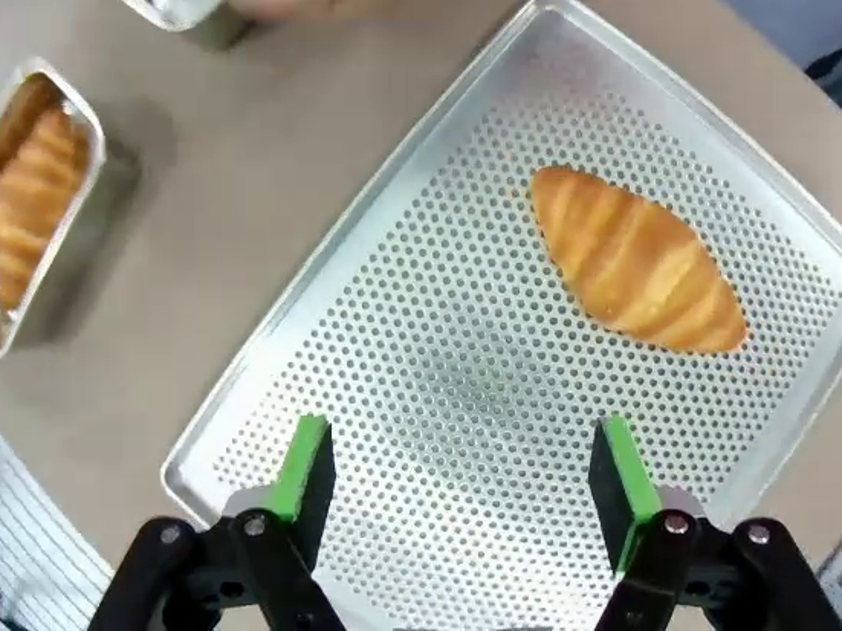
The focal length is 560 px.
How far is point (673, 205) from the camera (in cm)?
31.8
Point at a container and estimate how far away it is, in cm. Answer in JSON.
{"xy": [29, 324], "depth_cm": 29.0}
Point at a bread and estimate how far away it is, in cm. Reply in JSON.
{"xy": [637, 268], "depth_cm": 26.9}
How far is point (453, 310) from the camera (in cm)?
31.8
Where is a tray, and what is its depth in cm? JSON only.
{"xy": [427, 329], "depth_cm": 31.8}
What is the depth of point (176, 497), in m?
0.304
